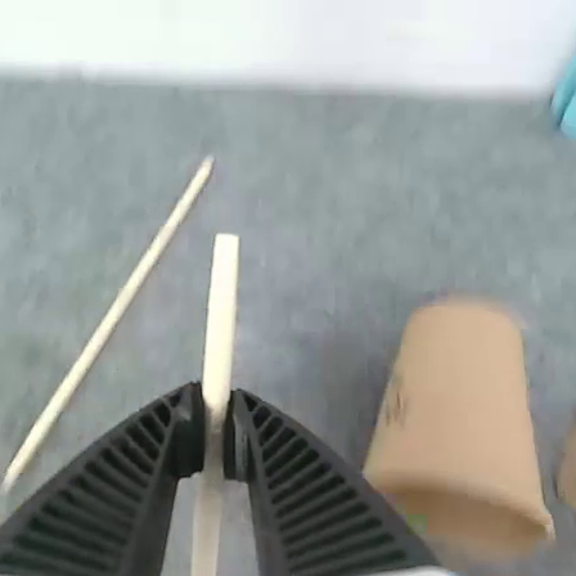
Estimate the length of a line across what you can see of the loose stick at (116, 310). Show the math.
True size: about 21.6 cm
Endpoints: (2, 491), (213, 157)
Apparent size = sqrt((213 - 2)^2 + (491 - 157)^2) = 395 px
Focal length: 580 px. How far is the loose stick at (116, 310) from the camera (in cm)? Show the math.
Distance from the camera = focal length * true size / apparent size = 580 * 21.6 / 395 = 31.7 cm
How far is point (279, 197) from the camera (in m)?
0.35
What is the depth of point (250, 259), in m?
0.32
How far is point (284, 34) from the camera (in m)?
0.35
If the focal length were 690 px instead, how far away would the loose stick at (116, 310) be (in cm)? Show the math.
Distance from the camera = focal length * true size / apparent size = 690 * 21.6 / 395 = 37.7 cm
